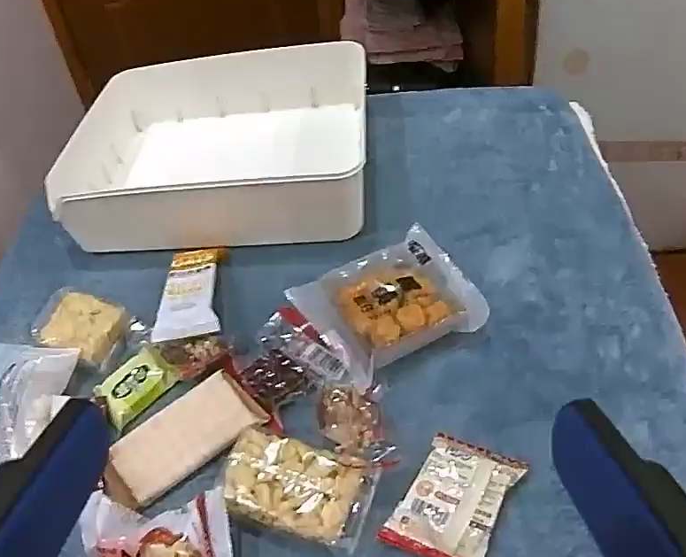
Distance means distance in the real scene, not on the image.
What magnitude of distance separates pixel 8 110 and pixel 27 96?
0.352 ft

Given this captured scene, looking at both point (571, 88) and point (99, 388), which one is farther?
point (571, 88)

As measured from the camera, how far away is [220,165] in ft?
1.91

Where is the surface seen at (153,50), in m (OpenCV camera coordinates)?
(-0.591, -0.708, 1.510)

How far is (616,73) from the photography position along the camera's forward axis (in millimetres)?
876

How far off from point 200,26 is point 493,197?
1.30 metres

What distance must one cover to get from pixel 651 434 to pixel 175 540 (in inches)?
12.87

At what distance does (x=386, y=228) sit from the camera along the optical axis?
49.2cm

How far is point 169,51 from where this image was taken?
1519mm

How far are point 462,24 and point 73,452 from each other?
119.8cm

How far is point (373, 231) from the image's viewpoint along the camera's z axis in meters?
0.49

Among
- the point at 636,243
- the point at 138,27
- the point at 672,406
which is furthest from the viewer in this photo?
the point at 138,27

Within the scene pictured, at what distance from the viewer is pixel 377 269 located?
42.1cm

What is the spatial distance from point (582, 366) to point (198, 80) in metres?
0.52

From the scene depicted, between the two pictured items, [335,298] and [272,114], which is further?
[272,114]

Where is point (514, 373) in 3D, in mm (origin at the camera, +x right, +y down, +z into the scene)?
(127, 71, 384)

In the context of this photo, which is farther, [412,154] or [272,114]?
[272,114]

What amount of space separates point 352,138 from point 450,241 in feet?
0.61

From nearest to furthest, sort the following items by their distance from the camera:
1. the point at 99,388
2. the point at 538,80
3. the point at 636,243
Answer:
the point at 99,388 < the point at 636,243 < the point at 538,80

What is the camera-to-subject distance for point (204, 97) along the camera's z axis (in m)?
0.62

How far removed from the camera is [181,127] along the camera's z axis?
643 millimetres

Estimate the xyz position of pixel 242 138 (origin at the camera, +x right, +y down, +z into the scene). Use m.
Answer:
(-0.117, -0.163, 0.610)

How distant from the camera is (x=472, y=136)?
22.41 inches
